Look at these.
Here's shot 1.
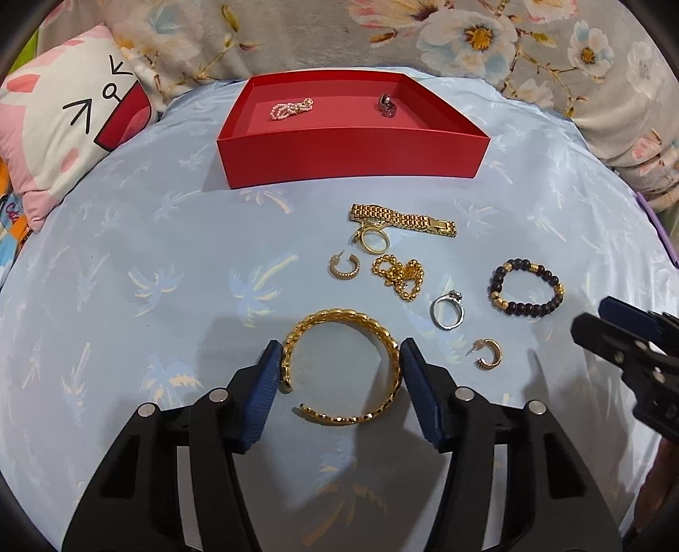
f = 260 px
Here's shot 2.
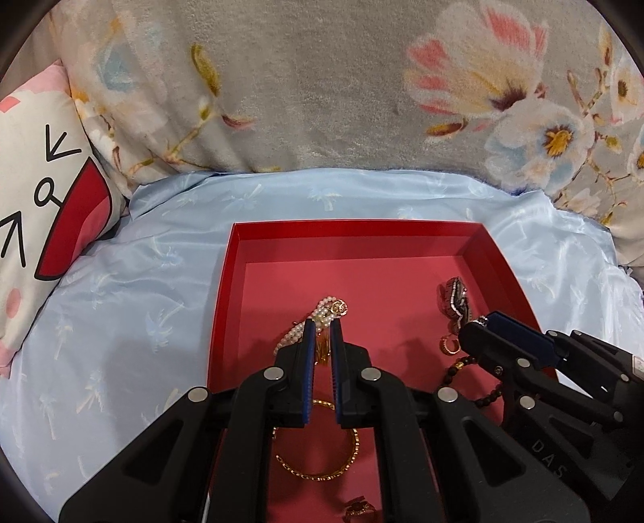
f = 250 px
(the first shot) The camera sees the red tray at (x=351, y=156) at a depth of 0.20 metres.
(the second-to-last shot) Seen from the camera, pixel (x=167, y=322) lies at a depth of 0.13 metres.
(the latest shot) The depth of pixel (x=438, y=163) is 0.30 metres.
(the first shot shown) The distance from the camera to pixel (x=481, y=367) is 0.12 metres.
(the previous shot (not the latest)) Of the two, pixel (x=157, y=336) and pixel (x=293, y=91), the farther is pixel (x=293, y=91).
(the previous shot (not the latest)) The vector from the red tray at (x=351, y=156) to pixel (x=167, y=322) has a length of 0.18 metres.
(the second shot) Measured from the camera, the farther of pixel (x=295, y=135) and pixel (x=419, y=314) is pixel (x=295, y=135).
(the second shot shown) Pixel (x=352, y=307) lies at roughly 0.20 metres from the camera.
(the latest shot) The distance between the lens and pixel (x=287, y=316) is 0.19 metres.
